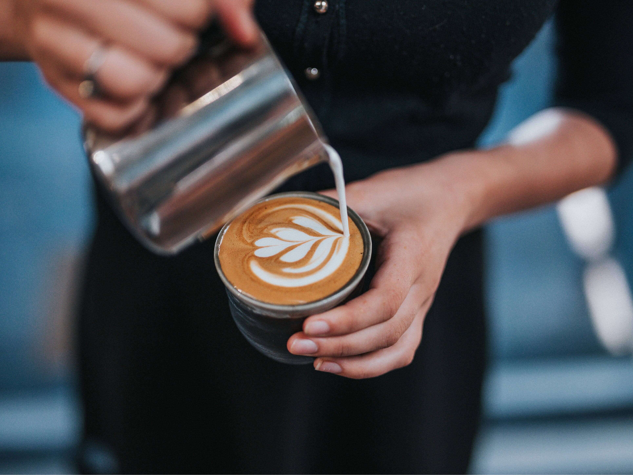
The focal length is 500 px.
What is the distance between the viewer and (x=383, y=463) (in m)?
1.18

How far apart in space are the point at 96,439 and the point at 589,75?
1622 mm

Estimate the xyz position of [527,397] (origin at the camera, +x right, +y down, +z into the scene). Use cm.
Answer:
(99, 74, 236)

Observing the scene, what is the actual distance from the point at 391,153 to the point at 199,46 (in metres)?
0.57

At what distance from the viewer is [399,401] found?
1134mm

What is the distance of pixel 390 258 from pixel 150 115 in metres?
0.44

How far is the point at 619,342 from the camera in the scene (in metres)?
2.55

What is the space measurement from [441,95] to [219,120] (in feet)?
1.75

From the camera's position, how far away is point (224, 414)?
120 centimetres

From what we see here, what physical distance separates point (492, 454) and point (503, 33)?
1.92 metres

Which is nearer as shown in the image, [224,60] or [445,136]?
[224,60]

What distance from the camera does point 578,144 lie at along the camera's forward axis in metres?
1.27

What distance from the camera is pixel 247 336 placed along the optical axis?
0.90 m

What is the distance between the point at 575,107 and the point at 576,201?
159cm

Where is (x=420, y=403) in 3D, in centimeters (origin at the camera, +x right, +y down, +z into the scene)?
(24, 38, 114)

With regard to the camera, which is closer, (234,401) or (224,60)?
(224,60)

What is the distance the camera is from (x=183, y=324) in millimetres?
1154

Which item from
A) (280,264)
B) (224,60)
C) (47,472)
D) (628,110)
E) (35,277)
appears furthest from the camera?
(35,277)

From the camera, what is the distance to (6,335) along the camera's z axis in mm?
2369

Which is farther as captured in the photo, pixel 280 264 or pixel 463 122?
pixel 463 122

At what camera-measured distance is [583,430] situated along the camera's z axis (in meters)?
2.31

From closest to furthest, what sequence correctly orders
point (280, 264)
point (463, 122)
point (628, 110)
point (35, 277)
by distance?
1. point (280, 264)
2. point (463, 122)
3. point (628, 110)
4. point (35, 277)

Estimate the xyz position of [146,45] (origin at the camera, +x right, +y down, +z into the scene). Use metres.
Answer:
(-0.17, -0.19, 0.49)
